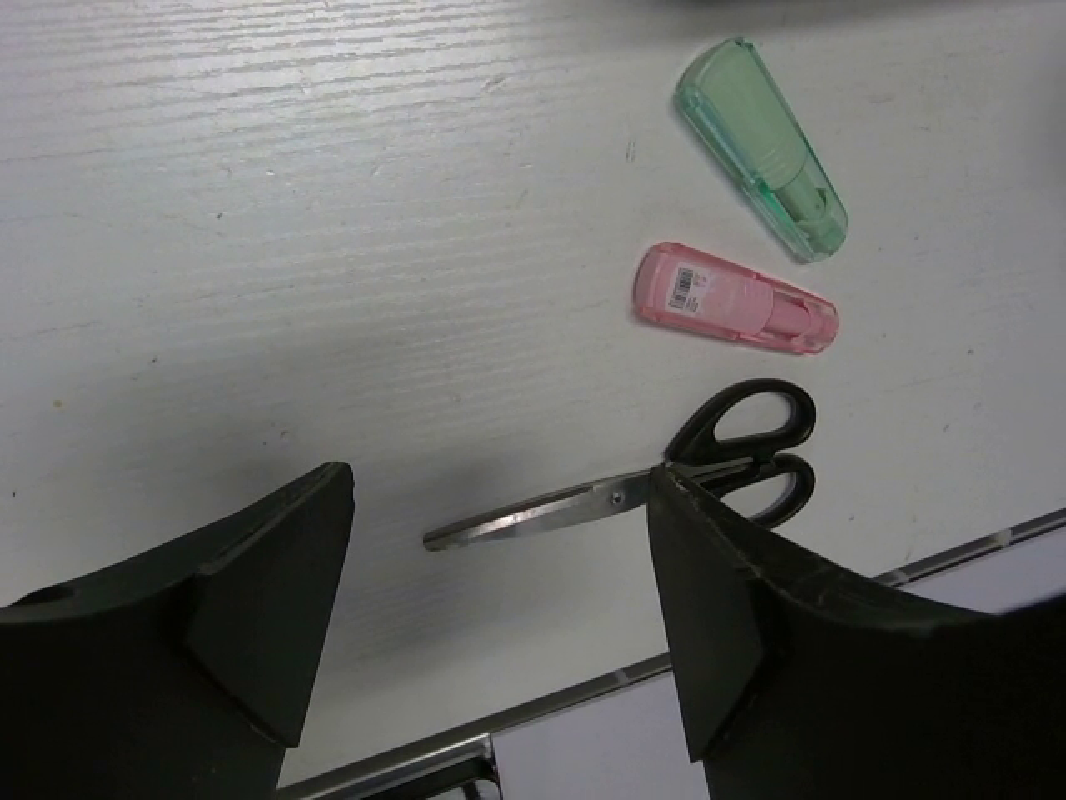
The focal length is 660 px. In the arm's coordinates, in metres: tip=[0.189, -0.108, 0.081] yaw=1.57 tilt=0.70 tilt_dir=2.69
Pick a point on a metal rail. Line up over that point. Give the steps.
Metal rail: at (552, 709)
Going straight down, the gripper lands at: (430, 402)
Gap right in the picture ≈ 0.046 m
Gap up in the picture ≈ -0.135 m
Picture right, in the arm's axes = (cos(yaw), sin(yaw)) = (cos(1.57), sin(1.57)) = (0.001, 1.000)
Picture up, in the arm's axes = (-sin(yaw), cos(yaw)) = (-1.000, 0.001)
Move = gap right × picture right + gap up × picture up = 0.046 × (0.001, 1.000) + (-0.135) × (-1.000, 0.001) = (0.135, 0.046) m
Goal = tip + move = (0.189, -0.108) + (0.135, 0.046) = (0.324, -0.062) m
Distance to move = √(0.135² + 0.046²) = 0.143 m
Lined up already (within 0.02 m)? 0.143 ≥ 0.02, so no
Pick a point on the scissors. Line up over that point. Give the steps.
Scissors: at (620, 495)
Going straight down, the gripper lands at: (430, 402)
Gap right in the picture ≈ 0.071 m
Gap up in the picture ≈ -0.042 m
Picture right, in the arm's axes = (cos(yaw), sin(yaw)) = (cos(1.57), sin(1.57)) = (0.001, 1.000)
Picture up, in the arm's axes = (-sin(yaw), cos(yaw)) = (-1.000, 0.001)
Move = gap right × picture right + gap up × picture up = 0.071 × (0.001, 1.000) + (-0.042) × (-1.000, 0.001) = (0.042, 0.071) m
Goal = tip + move = (0.189, -0.108) + (0.042, 0.071) = (0.231, -0.037) m
Distance to move = √(0.042² + 0.071²) = 0.082 m
Lined up already (within 0.02 m)? 0.082 ≥ 0.02, so no
